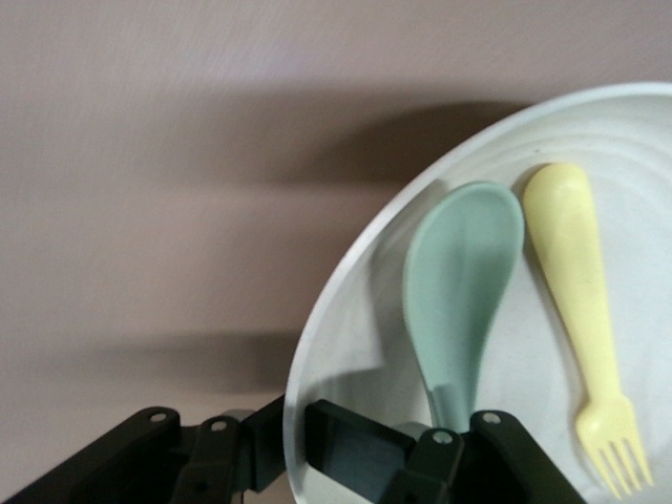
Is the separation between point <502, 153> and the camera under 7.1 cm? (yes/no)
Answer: No
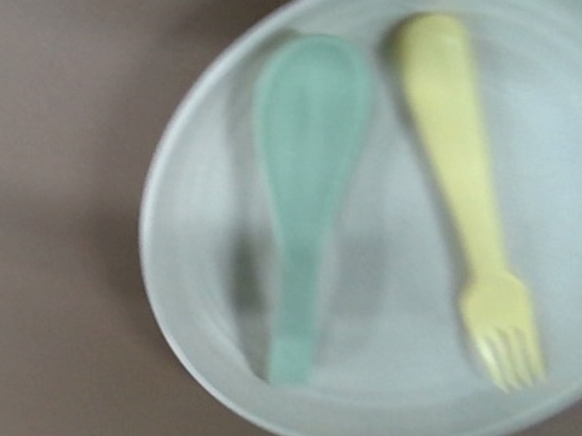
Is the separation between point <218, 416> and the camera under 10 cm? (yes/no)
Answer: No
